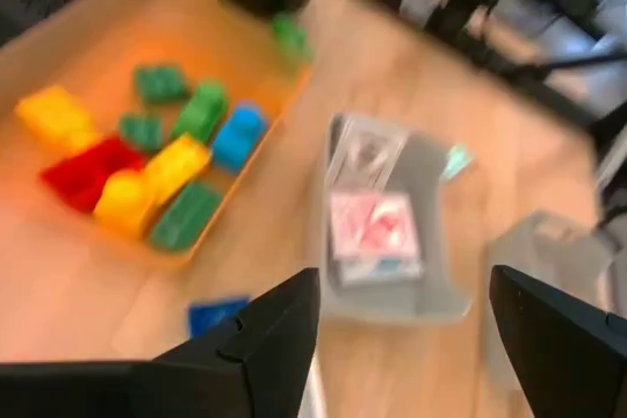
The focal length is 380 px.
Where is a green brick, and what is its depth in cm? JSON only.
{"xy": [178, 228], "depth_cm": 30.8}
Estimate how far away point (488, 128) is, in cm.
58.8
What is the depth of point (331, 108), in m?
0.467
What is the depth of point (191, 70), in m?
0.403
